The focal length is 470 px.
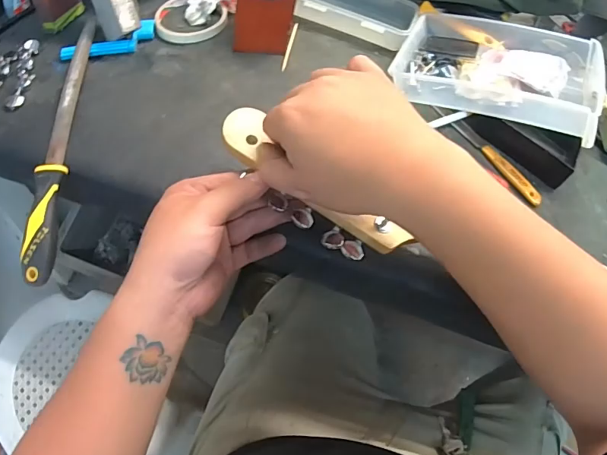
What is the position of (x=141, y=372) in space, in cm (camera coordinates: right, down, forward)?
(-11.9, 10.3, 31.4)

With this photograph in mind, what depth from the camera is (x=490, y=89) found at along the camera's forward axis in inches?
17.87

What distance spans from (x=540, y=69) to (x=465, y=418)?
446 mm

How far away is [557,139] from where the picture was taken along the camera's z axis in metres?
0.46

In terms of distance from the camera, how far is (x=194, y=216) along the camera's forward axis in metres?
0.33

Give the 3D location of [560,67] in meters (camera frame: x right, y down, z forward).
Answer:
(0.285, -0.190, 0.448)

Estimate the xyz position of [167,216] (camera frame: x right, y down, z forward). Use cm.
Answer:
(-9.9, -1.0, 33.3)

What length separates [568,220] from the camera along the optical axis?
0.47m

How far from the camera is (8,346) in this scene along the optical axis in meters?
0.61

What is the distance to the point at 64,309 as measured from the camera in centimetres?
64.7

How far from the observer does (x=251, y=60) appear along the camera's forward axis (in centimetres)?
49.7

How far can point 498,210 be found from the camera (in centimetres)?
27.1

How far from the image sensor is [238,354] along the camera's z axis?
587 mm

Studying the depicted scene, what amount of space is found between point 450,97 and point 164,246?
1.135 ft
